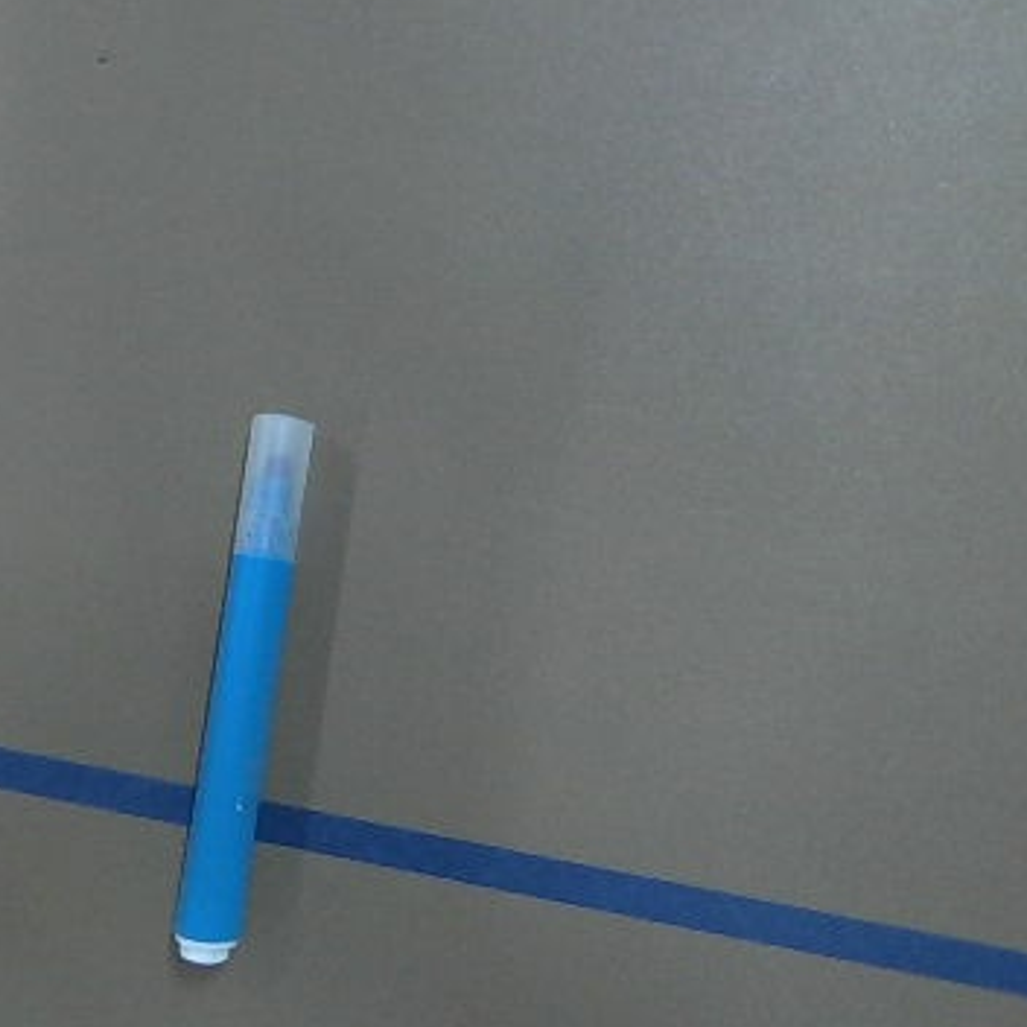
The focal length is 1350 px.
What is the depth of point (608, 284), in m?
0.340
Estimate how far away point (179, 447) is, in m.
0.345
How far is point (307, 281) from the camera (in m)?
0.347
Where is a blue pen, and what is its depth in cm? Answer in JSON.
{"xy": [217, 862], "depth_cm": 32.1}
